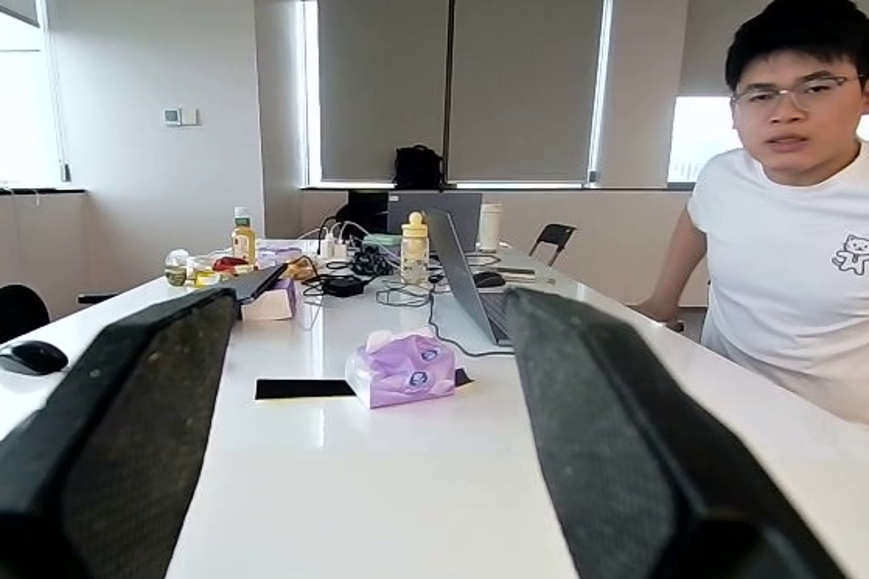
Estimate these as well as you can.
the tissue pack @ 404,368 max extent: 5.7 inches
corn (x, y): corn not visible
